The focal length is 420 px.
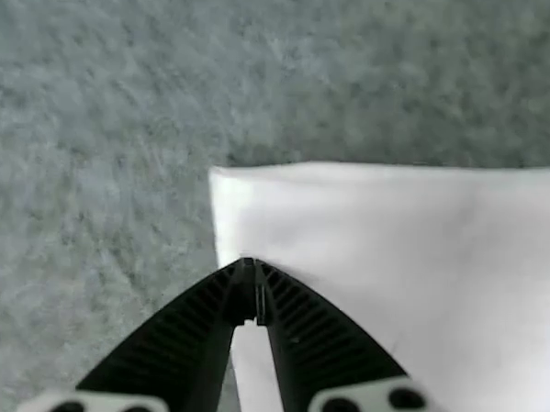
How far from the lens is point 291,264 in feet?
0.434

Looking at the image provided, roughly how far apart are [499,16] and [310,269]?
0.293ft

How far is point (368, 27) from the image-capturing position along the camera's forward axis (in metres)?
0.115

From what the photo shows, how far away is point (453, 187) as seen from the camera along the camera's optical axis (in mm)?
127

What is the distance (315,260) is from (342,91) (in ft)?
0.170

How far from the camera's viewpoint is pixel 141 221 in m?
0.131

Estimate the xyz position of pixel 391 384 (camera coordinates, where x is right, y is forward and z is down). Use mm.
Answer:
(22, 79, 33)

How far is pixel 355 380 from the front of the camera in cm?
8.1

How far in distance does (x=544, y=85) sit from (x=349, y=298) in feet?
0.280

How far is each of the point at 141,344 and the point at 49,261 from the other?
0.063 meters

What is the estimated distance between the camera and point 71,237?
13.2 cm

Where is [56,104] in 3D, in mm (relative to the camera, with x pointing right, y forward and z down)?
(-62, 119, -29)

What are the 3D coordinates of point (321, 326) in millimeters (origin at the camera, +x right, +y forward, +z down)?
(11, 99, 28)

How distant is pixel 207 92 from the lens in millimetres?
119

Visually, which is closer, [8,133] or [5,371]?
[8,133]

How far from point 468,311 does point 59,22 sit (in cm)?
15.5

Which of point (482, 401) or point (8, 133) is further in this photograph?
point (482, 401)

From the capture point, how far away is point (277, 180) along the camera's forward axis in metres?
0.127

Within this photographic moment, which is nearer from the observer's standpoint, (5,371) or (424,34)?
(424,34)

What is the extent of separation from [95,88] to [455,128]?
0.105m

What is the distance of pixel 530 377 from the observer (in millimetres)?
159
